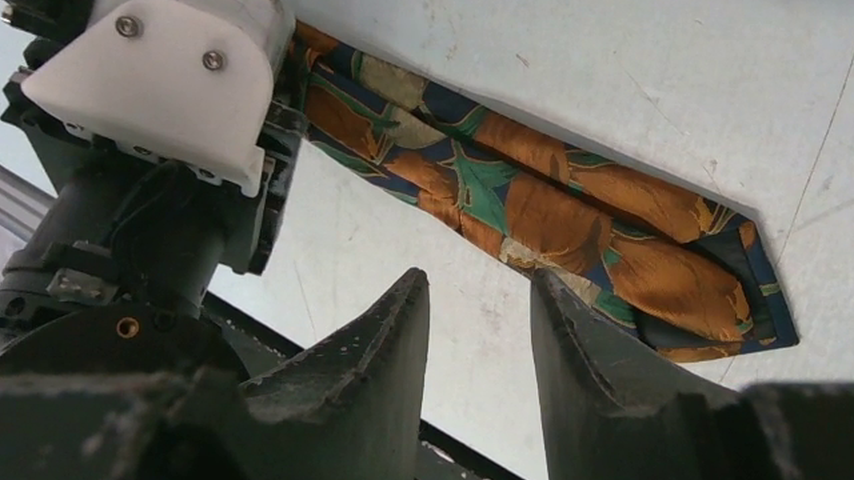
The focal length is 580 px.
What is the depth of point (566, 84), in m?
0.241
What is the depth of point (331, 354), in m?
0.090
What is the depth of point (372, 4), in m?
0.275
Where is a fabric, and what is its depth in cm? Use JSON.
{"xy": [657, 255], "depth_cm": 23.6}
